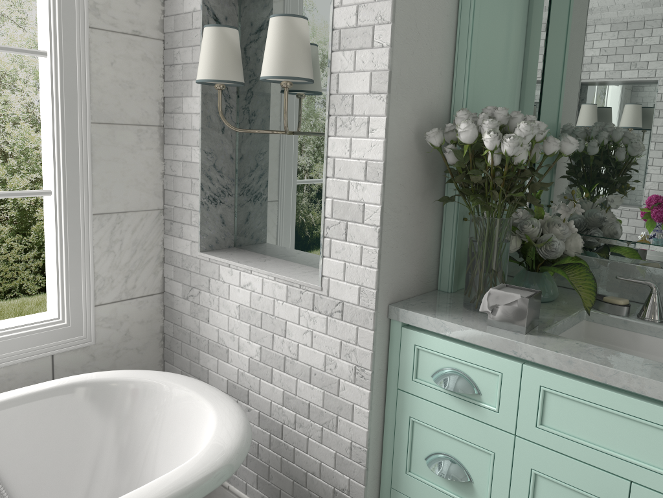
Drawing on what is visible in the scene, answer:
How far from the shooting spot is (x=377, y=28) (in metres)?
1.71

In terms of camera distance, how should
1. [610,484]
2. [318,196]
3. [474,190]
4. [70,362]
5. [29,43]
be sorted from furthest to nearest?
[29,43] > [70,362] > [318,196] > [474,190] > [610,484]

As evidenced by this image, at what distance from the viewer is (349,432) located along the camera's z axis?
1926 millimetres

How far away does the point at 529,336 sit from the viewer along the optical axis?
1.61 meters

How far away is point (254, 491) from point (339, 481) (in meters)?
0.51

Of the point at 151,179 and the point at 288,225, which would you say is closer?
the point at 288,225

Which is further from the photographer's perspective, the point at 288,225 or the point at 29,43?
the point at 29,43

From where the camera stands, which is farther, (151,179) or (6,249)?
(6,249)

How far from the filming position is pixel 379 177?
1.75 metres

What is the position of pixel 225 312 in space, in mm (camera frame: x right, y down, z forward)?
(-430, 357, 2330)

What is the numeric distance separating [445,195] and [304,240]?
580mm

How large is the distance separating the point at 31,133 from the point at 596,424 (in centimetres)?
711

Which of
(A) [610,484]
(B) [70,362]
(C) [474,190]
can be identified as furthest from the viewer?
(B) [70,362]

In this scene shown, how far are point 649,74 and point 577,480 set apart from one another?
1330mm

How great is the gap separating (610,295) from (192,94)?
1787 millimetres

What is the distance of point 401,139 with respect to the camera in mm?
1788

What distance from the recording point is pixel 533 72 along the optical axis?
2192mm

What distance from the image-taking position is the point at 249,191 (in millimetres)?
2446

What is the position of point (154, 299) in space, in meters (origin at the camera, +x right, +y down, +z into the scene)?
(-0.80, 0.34, 2.60)

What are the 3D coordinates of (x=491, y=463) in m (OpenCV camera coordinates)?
(0.46, 0.69, 1.66)

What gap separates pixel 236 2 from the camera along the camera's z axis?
2375mm

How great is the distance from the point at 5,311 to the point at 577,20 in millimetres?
7104

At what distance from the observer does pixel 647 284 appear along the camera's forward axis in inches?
72.1
